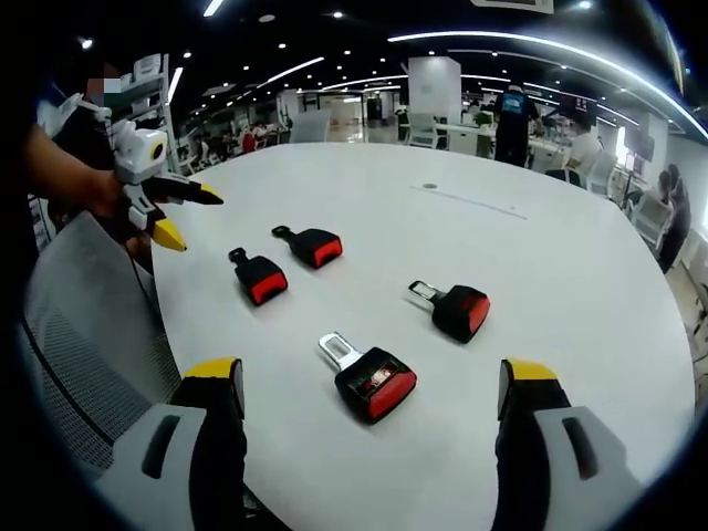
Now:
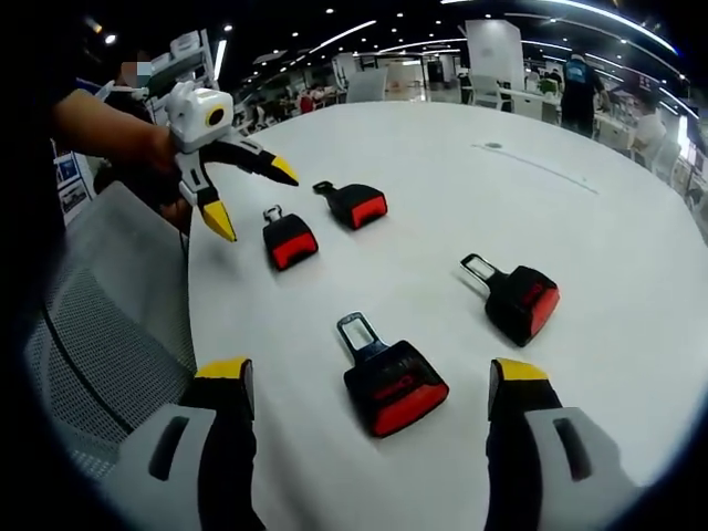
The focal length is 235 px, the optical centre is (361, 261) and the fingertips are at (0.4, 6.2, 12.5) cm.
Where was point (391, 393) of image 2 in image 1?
[375, 383]
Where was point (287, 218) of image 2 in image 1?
[255, 260]
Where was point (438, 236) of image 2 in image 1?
[387, 269]
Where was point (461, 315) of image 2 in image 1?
[414, 326]
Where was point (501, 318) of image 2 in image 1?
[445, 324]
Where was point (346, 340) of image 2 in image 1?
[328, 354]
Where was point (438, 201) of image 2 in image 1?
[384, 241]
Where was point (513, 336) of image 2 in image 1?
[457, 336]
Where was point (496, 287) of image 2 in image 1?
[438, 302]
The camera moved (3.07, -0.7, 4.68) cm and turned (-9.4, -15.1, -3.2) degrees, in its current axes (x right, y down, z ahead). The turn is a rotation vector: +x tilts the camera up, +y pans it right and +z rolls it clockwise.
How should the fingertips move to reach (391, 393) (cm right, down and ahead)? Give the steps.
In image 1: (375, 383)
Lens distortion: large, but it has little effect on this depth
Corrected for the turn = (375, 383) rotated by (9.4, 15.1, 3.2) degrees = (431, 344)
Parallax in y = 344 - 393 = -49 px
Pixels from centre = 344 - 261 = 83 px
Depth = (focal length * move down - pixels from centre * move ahead) / parallax = (235 * (-0.7) - 83 * 4.68) / (-49) = (-164.5 - 388.44) / (-49) = -552.94 / (-49) = 11.3 cm
Right of the camera: about 1.6 cm
Down from the camera: about 7.2 cm
From the fingertips = (right, down, depth) - fingertips = (1.6, 7.2, 11.3) - (0.4, 6.2, 12.5) = (1.2, 1.0, -1.2) cm
Between the fingers? maybe
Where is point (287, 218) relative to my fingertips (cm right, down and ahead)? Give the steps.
In image 1: (255, 260)
Lens distortion: too large to triangulate
Depth by eye: about 26.5 cm
Right of the camera: about -8.9 cm
Down from the camera: about -5.1 cm
From the fingertips = (right, down, depth) - fingertips = (-8.9, -5.1, 26.5) - (0.4, 6.2, 12.5) = (-9.3, -11.3, 14.0) cm
Between the fingers? no
